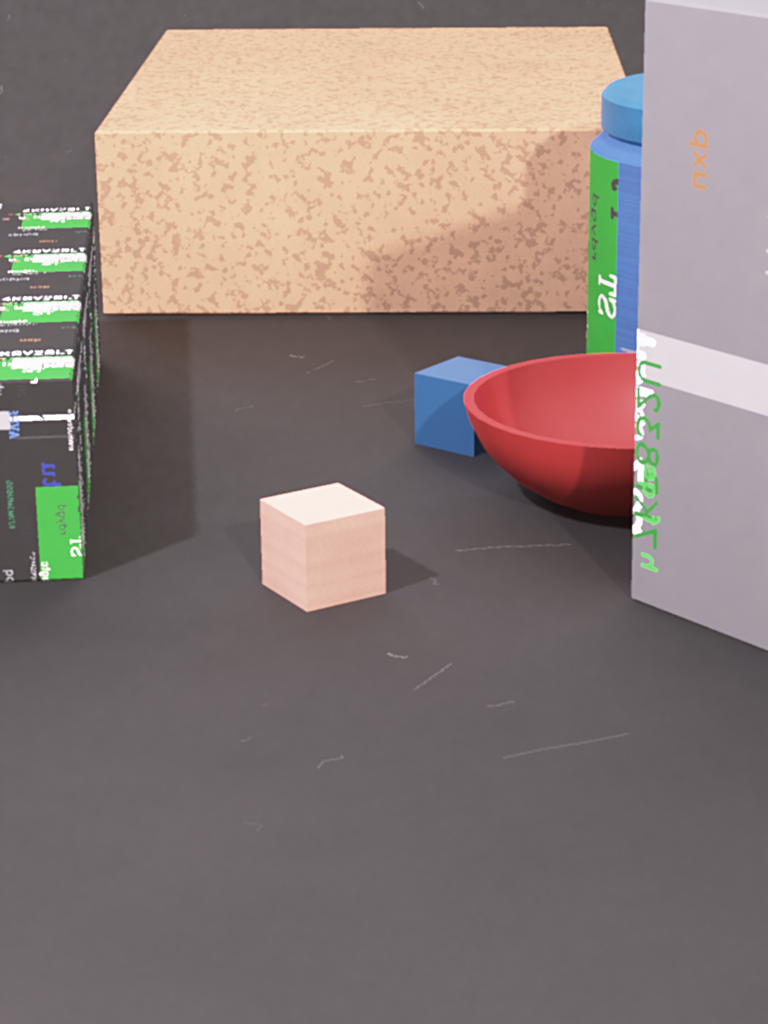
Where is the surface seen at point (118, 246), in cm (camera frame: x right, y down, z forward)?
(-10.2, -10.2, 96.6)

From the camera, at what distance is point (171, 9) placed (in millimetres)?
1743

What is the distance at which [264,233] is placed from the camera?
0.963m

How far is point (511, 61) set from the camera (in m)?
1.090

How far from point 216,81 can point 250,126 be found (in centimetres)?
10.2

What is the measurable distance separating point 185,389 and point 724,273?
293 mm

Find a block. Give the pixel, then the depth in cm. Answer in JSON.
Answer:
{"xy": [323, 546], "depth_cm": 68.0}

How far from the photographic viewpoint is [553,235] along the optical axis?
3.149ft

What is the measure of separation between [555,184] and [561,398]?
177mm

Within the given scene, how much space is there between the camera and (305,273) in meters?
0.968

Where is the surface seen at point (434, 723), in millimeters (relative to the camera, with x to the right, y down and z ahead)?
(12, 52, 613)

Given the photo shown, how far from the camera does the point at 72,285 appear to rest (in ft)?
2.570

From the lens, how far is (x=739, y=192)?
62.4 cm

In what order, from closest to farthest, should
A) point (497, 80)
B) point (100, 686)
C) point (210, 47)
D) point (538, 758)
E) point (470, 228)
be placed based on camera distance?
point (538, 758)
point (100, 686)
point (470, 228)
point (497, 80)
point (210, 47)

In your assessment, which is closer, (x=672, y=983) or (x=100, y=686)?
(x=672, y=983)

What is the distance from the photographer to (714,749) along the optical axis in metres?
0.598

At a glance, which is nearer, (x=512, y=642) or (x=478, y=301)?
(x=512, y=642)

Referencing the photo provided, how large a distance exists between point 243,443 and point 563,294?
7.66 inches
